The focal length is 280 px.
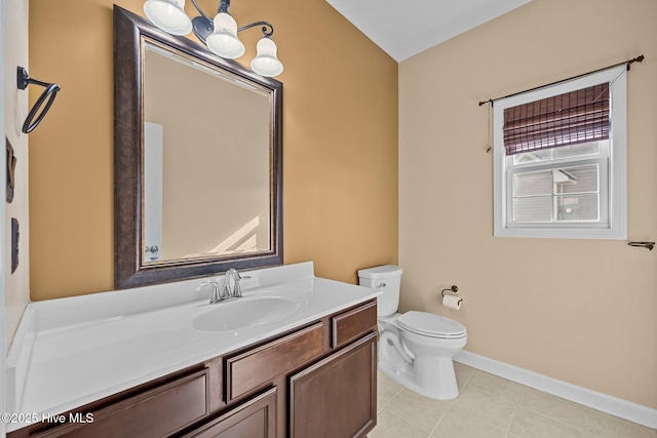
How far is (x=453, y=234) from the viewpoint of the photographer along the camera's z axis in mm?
2355

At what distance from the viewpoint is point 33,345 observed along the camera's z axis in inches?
30.9

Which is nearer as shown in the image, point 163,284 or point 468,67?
point 163,284

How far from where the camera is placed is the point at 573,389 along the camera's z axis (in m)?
1.83

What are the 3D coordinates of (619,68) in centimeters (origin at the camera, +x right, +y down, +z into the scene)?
(172, -89, 168)

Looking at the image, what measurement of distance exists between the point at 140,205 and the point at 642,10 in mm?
2831

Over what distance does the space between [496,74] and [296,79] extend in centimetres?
154

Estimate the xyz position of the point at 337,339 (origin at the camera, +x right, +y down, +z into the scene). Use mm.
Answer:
(36, 502, 1182)

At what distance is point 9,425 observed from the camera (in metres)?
0.48

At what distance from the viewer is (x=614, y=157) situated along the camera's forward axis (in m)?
1.71

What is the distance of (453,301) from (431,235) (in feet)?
1.86

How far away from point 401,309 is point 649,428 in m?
1.56

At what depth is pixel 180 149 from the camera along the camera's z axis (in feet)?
4.17

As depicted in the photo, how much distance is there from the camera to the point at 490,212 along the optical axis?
2164 mm

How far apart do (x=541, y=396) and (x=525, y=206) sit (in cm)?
129

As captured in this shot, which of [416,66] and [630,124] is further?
[416,66]

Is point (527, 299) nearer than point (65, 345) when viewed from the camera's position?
No

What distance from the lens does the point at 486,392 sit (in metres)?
1.92

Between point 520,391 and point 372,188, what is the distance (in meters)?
1.78

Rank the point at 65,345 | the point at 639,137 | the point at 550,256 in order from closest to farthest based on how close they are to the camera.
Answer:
the point at 65,345 < the point at 639,137 < the point at 550,256

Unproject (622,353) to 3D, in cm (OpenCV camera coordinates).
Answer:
(176, 81, 169)

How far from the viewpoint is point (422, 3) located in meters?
2.01

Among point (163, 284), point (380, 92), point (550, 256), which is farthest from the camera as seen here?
point (380, 92)
